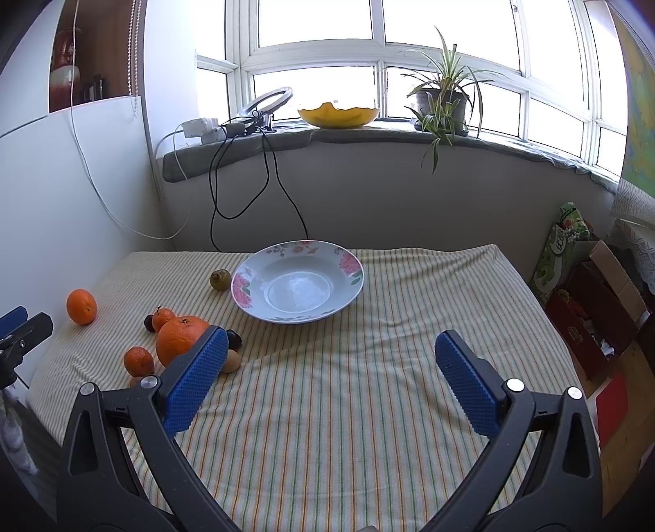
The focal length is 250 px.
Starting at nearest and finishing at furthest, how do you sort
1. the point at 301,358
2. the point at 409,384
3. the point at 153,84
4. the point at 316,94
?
the point at 409,384 < the point at 301,358 < the point at 153,84 < the point at 316,94

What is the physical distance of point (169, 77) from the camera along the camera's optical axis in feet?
1.66

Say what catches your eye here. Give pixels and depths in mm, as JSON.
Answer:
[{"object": "yellow bowl", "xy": [338, 117], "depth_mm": 478}, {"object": "potted plant", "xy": [442, 102], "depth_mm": 395}, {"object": "flowered plate", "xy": [352, 282], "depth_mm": 325}]

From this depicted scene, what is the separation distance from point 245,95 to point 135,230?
93.9 centimetres

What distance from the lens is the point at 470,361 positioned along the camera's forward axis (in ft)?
0.25

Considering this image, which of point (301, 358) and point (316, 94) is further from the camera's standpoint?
point (316, 94)

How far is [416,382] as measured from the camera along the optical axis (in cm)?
21.7

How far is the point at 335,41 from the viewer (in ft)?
2.90

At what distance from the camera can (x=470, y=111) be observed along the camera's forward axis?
413 millimetres

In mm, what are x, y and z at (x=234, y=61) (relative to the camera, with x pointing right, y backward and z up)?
(-485, -928, 1008)

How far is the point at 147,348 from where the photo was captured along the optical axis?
0.25m

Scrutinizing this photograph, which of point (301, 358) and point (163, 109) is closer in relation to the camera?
point (301, 358)

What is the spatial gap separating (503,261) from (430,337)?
23.4cm

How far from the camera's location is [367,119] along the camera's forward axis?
1.720ft

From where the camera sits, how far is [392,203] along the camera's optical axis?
572mm

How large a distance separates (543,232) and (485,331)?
1.910 feet

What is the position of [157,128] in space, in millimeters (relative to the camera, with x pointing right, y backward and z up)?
(-489, -525, 371)

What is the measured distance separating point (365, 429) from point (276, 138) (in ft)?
1.80
